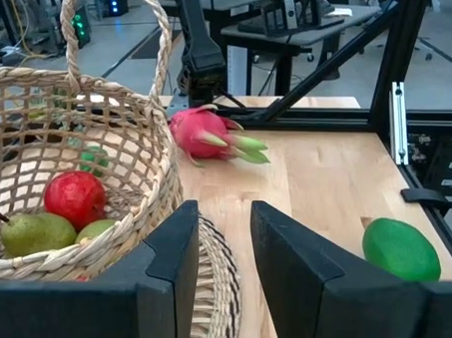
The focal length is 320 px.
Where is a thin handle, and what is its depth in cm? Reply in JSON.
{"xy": [74, 73], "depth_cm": 36.5}
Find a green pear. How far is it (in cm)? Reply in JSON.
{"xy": [39, 232], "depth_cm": 34.8}
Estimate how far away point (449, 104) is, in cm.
248.4
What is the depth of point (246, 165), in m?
0.58
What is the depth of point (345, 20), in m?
1.16
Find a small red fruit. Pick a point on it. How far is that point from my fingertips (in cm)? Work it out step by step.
Where the fingertips would meet: pixel (221, 218), depth ≈ 11.0 cm
Small red fruit: pixel (74, 192), depth ≈ 41.4 cm
Forward = object depth − fingertip depth = 41.4 − 11.0 = 30.4 cm
Right of the fingertips ≈ -16.0 cm
Down from the fingertips ≈ 2.1 cm
Straight-line distance = √(forward² + right² + down²) = √(30.4² + (-16.0)² + 2.1²) = 34.4 cm
